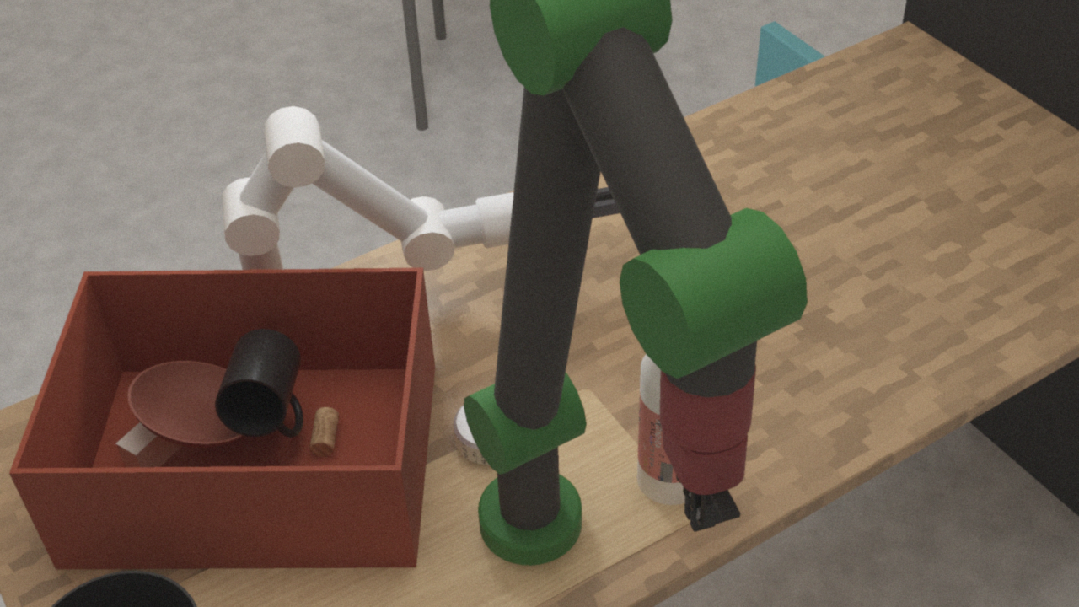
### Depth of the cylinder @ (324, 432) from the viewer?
5.2 ft.

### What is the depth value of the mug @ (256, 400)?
5.2 ft.

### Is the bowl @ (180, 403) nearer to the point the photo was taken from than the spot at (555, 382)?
Nope.

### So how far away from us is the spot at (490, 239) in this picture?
5.5 ft.

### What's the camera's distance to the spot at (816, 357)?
5.6 ft.

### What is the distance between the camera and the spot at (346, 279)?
5.2 ft.

